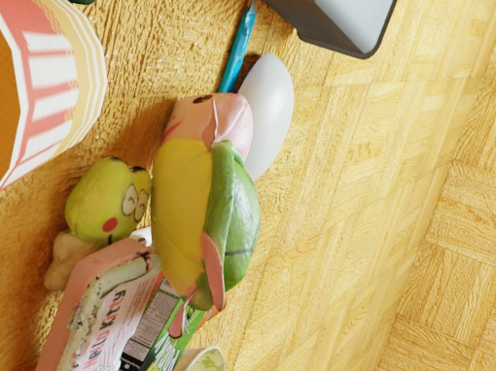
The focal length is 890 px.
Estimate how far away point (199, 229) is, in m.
0.673
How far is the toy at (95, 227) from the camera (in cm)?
68.2
